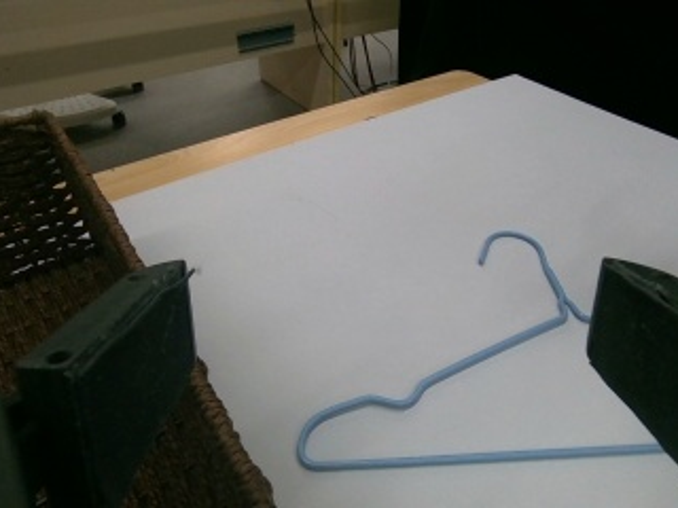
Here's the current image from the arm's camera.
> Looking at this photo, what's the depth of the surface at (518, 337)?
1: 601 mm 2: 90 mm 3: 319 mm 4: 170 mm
3: 319 mm
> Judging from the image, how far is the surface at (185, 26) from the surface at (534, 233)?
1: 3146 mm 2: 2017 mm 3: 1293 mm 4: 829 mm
3: 1293 mm
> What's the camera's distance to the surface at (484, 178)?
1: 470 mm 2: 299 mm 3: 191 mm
1: 470 mm
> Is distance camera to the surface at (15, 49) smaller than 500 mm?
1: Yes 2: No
2: No
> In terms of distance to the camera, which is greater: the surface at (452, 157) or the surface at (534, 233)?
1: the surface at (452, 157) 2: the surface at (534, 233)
1: the surface at (452, 157)
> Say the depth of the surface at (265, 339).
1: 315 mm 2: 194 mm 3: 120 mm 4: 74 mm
1: 315 mm
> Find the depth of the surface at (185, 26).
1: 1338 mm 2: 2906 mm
1: 1338 mm
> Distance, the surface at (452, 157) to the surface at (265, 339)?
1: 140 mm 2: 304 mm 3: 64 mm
2: 304 mm
